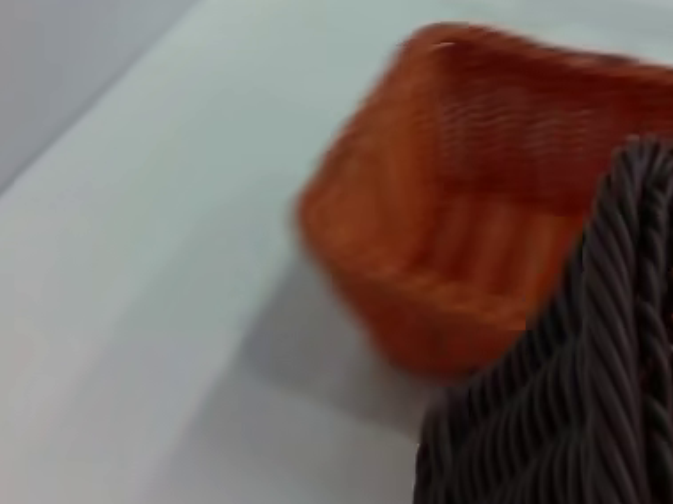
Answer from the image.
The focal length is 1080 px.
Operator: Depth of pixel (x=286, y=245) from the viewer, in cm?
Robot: 60.3 centimetres.
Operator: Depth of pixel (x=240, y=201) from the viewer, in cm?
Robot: 63.3 centimetres.
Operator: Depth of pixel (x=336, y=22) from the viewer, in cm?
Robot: 78.3 centimetres.
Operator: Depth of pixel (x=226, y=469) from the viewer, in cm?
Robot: 49.2 centimetres.
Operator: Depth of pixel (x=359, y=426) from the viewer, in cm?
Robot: 50.7 centimetres.
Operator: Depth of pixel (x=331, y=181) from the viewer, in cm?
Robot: 50.4 centimetres.
